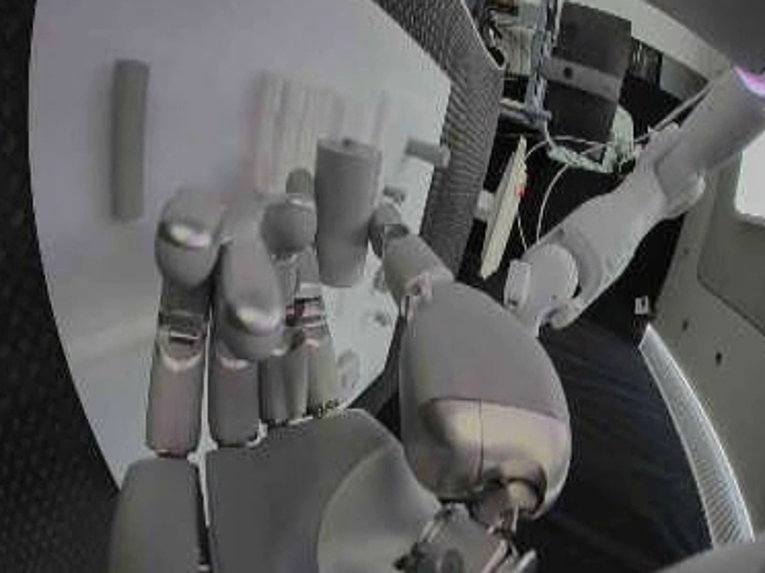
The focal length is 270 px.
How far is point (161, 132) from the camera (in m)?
0.103
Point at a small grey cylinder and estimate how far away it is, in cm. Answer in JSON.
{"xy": [130, 79], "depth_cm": 7.6}
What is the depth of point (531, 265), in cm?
34.5
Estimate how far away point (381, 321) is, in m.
0.319
